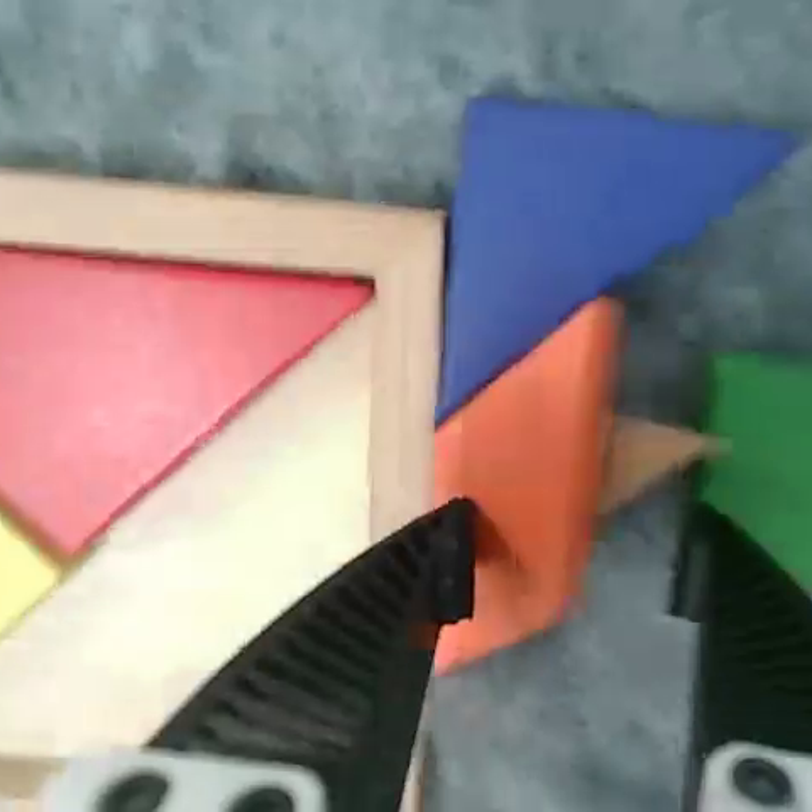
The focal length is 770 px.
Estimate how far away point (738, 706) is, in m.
0.085
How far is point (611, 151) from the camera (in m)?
0.108
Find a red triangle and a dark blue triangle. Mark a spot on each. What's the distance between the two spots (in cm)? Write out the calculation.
Red triangle: pixel (112, 362), depth ≈ 11.7 cm
Dark blue triangle: pixel (574, 195), depth ≈ 11.0 cm
Difference across the image ≈ 7.3 cm
Depth difference = 11.7 - 11.0 = 0.7 cm
Straight-line distance = √(difference across the image² + depth difference²) = √(7.3² + 0.7²) = 7.3 cm
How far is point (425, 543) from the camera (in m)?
0.111
